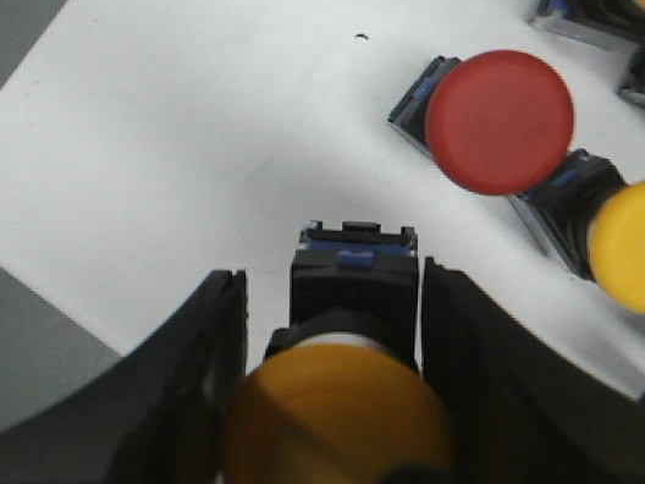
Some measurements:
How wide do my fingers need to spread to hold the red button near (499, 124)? Best guess: 4 cm.
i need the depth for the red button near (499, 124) Approximately 16 cm.
